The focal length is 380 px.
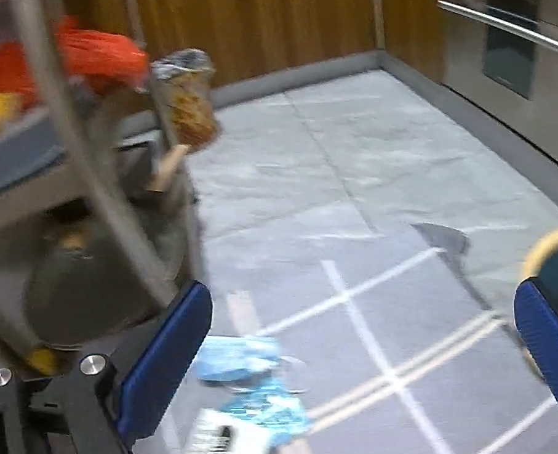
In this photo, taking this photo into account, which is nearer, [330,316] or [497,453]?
[497,453]

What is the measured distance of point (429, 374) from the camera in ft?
1.15

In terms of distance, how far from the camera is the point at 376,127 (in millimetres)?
1170

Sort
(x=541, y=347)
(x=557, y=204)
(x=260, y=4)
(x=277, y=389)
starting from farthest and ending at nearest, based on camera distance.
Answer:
(x=260, y=4) → (x=557, y=204) → (x=277, y=389) → (x=541, y=347)

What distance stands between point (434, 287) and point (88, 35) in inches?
24.89

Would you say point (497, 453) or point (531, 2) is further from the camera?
point (531, 2)

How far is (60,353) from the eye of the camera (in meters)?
0.49

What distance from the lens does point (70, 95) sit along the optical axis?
308 millimetres

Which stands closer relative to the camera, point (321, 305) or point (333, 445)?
point (333, 445)

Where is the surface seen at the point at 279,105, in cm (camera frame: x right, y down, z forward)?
(-0.7, -47.1, 142.8)

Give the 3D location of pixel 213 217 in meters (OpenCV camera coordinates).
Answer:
(-0.176, -0.024, 1.003)

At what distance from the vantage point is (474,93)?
3.051 ft

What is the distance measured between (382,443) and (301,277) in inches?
9.28

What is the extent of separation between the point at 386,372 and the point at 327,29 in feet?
4.48

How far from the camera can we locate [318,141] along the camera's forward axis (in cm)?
117.1

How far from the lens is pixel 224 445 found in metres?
0.32

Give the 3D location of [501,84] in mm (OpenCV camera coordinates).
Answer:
(560, -362, 798)

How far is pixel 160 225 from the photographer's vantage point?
25.44 inches

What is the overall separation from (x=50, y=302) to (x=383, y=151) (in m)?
0.94

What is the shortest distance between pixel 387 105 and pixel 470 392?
3.755ft

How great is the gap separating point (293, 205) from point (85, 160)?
667 mm

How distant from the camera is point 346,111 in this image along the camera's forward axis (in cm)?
128.8

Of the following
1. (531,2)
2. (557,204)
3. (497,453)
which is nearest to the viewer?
(497,453)
